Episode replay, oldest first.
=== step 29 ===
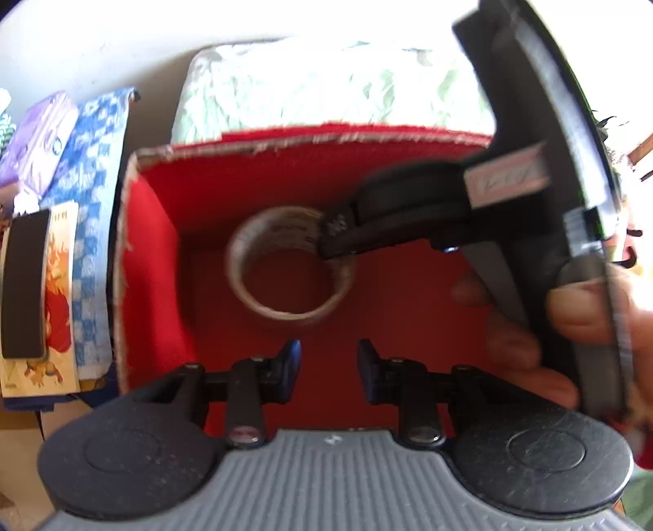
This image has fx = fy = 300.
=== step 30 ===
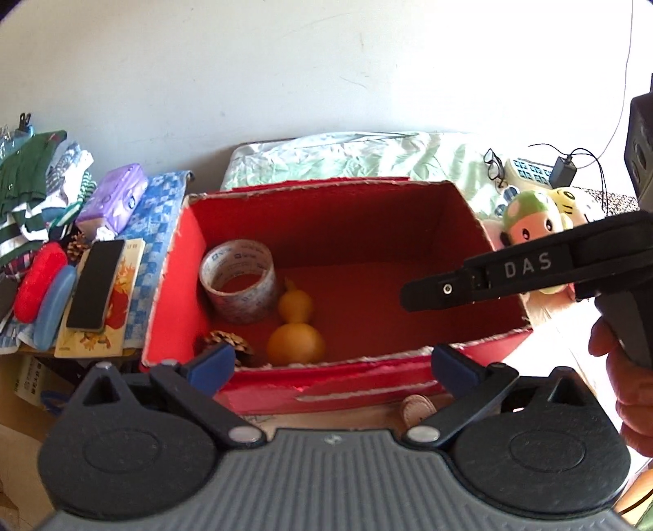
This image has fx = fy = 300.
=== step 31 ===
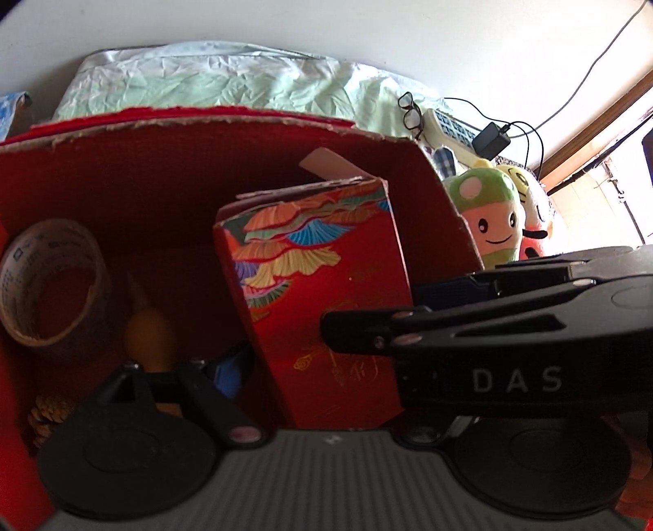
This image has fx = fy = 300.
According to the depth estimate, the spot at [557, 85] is 66 centimetres from the camera.
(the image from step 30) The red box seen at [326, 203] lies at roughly 31 centimetres from the camera.
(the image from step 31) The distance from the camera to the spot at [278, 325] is 13 centimetres.
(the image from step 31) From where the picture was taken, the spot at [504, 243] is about 26 centimetres away.
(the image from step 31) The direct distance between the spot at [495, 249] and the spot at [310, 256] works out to 21 centimetres.
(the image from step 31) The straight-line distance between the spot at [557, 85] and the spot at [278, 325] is 113 centimetres.
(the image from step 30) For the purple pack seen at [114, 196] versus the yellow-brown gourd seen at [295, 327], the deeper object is the purple pack.
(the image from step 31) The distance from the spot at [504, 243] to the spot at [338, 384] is 22 centimetres.
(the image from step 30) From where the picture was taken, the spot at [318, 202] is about 31 centimetres away.
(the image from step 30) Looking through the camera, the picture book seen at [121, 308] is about 35 centimetres away.
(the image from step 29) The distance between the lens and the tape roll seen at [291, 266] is 26 centimetres.
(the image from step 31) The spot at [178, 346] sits 19 centimetres from the camera.
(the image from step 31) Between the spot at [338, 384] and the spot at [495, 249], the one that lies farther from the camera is the spot at [495, 249].
